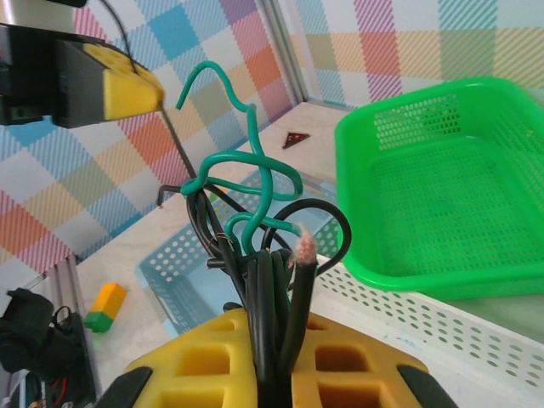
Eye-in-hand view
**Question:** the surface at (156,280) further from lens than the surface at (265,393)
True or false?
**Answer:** True.

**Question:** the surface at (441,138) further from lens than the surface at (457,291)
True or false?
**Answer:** True.

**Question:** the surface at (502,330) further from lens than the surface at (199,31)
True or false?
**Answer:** False.

